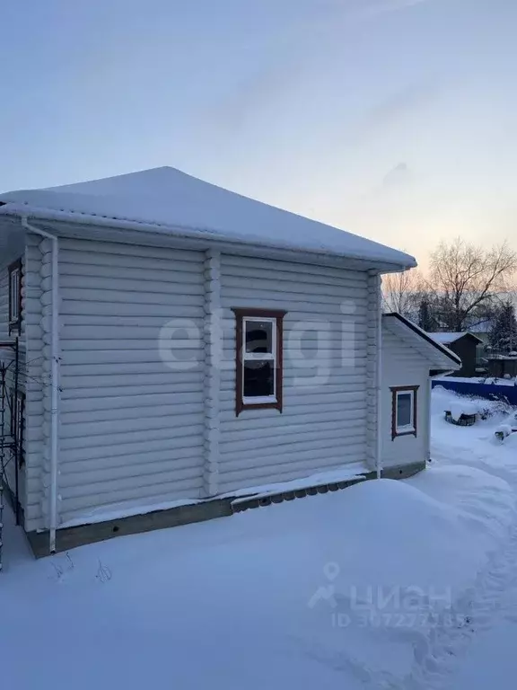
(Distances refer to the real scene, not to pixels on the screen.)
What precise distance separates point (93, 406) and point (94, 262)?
1.99 metres

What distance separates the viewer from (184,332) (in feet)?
22.3

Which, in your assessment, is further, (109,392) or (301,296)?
(301,296)

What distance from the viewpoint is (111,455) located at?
246 inches

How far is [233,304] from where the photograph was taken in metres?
7.14

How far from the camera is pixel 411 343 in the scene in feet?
31.4

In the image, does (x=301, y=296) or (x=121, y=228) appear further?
(x=301, y=296)

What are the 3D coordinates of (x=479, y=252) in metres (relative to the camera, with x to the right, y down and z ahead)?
(28.19, -11.72, 56.19)

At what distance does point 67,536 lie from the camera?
5.91 metres

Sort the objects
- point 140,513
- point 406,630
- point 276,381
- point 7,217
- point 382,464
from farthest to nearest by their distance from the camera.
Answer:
point 382,464
point 276,381
point 140,513
point 7,217
point 406,630

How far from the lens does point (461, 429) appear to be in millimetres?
16609

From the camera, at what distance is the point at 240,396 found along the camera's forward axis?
7.20 m

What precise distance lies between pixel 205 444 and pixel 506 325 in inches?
1958

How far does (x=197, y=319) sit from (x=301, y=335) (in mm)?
1970

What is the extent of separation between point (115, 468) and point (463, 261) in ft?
195

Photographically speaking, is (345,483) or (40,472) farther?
(345,483)

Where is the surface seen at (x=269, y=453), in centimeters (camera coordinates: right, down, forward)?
(19, 185, 755)

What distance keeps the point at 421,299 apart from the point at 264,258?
198 ft

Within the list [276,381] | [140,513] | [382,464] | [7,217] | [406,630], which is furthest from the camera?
[382,464]

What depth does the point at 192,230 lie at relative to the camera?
6168mm

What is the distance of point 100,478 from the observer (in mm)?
6180

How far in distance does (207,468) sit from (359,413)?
3.34m

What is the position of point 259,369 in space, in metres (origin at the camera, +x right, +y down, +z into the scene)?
(0.02, 0.42, 7.51)
